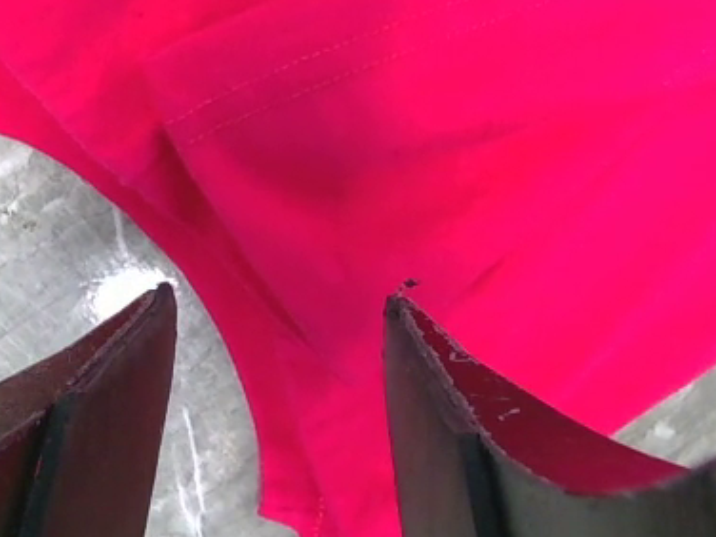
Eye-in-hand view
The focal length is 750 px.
The approach depth from the fingertips to the red cloth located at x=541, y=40 is about 0.065 m.
The red cloth is positioned to the gripper's right.
